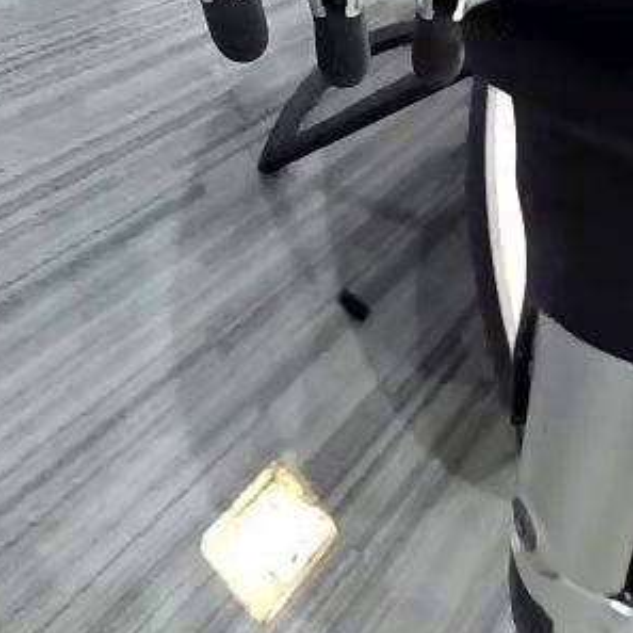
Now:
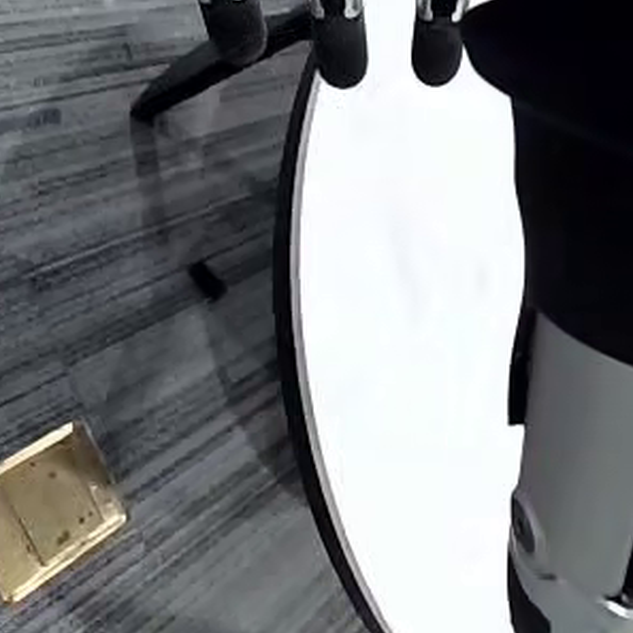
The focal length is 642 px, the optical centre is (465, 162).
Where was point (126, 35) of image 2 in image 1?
[237, 97]
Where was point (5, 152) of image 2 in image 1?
[170, 234]
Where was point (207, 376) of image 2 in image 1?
[373, 390]
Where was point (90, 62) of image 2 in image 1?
[215, 132]
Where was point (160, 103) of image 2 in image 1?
[284, 155]
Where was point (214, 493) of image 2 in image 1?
[400, 493]
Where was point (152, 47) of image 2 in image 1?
[259, 102]
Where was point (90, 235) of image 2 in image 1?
[254, 293]
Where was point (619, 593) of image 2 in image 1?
on the gripper
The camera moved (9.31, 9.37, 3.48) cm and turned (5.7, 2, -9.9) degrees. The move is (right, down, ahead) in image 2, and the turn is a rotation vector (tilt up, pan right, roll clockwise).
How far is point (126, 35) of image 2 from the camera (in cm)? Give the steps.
Match in image 1: (237, 97)
Lens distortion: small
Corrected for the turn = (237, 97) rotated by (-5.7, -2, 9.9) degrees = (223, 120)
Parallax in x = 223 - 126 = 97 px
Pixels from centre = 223 - 465 = -242 px
Depth = (focal length × move right - pixels from centre × move ahead) / parallax = (642 × 9.31 - (-242) × 3.48) / 97 = (5977.02 - (-842.16)) / 97 = 6819.18 / 97 = 70.3 cm
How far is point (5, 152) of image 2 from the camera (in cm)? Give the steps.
Match in image 1: (170, 234)
Lens distortion: small
Corrected for the turn = (170, 234) rotated by (-5.7, -2, 9.9) degrees = (125, 245)
Parallax in x = 125 - 5 = 120 px
Pixels from centre = 125 - 465 = -340 px
Depth = (focal length × move right - pixels from centre × move ahead) / parallax = (642 × 9.31 - (-340) × 3.48) / 120 = (5977.02 - (-1183.2)) / 120 = 7160.22 / 120 = 59.7 cm
